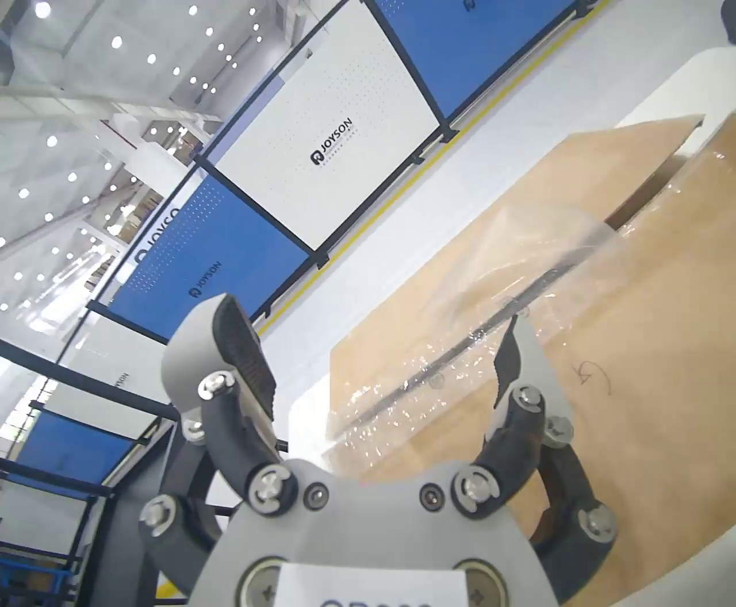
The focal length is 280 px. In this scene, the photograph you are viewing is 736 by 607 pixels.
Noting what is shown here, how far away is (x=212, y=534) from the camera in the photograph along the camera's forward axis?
0.215 feet

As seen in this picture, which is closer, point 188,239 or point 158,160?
point 188,239

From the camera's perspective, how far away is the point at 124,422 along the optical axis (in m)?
2.455

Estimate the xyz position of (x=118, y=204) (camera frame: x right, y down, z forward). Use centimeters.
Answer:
(-375.9, -145.0, 381.3)

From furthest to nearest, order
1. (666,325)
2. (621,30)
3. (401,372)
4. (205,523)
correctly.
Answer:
(621,30) > (401,372) > (666,325) > (205,523)

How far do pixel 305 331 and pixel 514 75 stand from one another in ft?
8.421

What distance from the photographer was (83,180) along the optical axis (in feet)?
11.628

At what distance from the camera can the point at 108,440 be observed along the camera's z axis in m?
2.420

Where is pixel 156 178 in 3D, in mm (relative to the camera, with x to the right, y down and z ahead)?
(-2851, -1638, 3435)

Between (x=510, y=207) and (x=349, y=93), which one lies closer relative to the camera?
(x=510, y=207)

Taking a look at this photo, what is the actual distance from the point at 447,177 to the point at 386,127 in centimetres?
64.2

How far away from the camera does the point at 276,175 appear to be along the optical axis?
1944 millimetres

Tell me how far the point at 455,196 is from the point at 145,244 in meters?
2.177

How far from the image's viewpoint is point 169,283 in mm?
2055

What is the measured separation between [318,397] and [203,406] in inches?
18.97

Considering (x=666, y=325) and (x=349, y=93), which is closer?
(x=666, y=325)

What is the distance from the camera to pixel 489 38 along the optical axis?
6.415 feet

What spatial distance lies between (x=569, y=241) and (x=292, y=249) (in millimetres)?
2260

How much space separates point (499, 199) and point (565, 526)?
0.245 meters

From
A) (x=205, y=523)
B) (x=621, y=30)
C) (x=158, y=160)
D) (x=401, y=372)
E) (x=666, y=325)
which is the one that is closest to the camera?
(x=205, y=523)

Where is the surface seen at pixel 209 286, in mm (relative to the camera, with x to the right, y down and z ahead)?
(-1323, -138, 2168)

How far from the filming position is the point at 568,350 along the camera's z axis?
138mm

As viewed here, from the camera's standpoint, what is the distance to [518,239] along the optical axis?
19.6 centimetres
